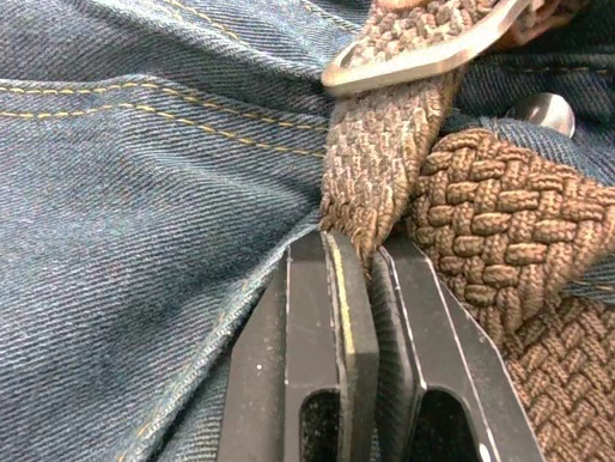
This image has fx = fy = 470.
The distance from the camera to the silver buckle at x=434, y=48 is 0.08 m.
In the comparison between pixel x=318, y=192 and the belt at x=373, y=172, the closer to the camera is the belt at x=373, y=172.
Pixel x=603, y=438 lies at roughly 0.07 m from the camera.
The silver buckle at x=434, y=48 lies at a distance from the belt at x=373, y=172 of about 0.02 m.
